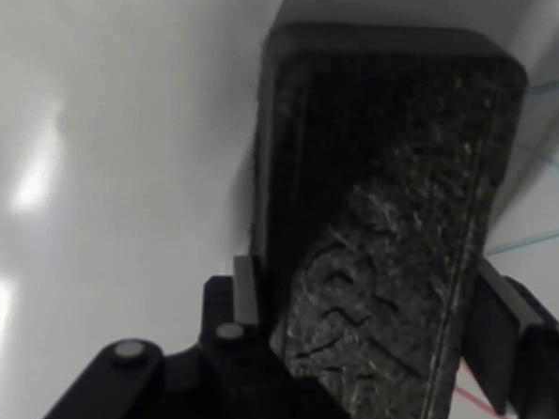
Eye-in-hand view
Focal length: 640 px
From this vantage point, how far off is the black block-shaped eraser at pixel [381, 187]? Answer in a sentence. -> The black block-shaped eraser at pixel [381, 187] is at a depth of 5.4 inches.
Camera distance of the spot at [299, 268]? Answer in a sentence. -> The camera is separated from the spot at [299, 268] by 5.6 inches.
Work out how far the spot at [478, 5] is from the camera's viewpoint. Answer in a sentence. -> The camera is separated from the spot at [478, 5] by 6.2 inches.
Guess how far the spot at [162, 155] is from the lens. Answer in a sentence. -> Looking through the camera, the spot at [162, 155] is about 6.4 inches away.
